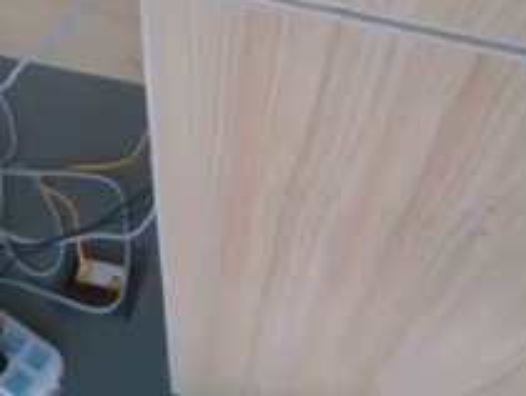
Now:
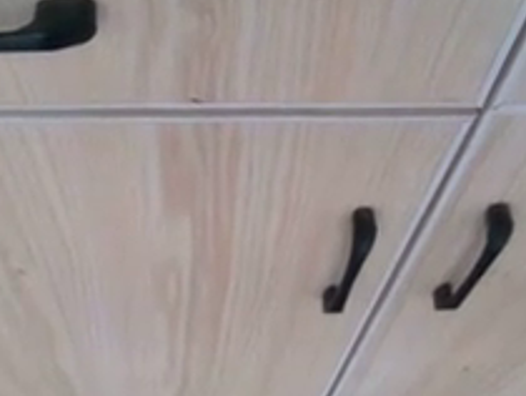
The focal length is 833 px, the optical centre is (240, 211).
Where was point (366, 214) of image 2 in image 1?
out of view
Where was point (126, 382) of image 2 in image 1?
[450, 360]
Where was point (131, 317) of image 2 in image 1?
out of view
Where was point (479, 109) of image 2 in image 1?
out of view
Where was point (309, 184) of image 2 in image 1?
out of view
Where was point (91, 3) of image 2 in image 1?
out of view
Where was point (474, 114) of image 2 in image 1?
out of view
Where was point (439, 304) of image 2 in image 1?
out of view
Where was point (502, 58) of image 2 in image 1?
out of view
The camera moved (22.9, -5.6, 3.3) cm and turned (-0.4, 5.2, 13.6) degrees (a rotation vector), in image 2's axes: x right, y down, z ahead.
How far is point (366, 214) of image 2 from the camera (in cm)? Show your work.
In image 1: out of view, so can't triangulate
Depth by eye ≈ 42.8 cm
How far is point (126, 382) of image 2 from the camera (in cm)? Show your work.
In image 1: (450, 360)
Lens distortion: small
Corrected for the turn = (450, 360) rotated by (0.4, -5.2, -13.6) degrees = (399, 308)
Parallax in x = 399 − 126 = 273 px
Pixels from centre = 399 − 240 = 159 px
Depth = (focal length × move right − pixels from centre × move ahead) ÷ parallax = (833 × 22.9 − 159 × 3.3) ÷ 273 = (19075.7 − 524.7) ÷ 273 = 18551 ÷ 273 = 68.0 cm
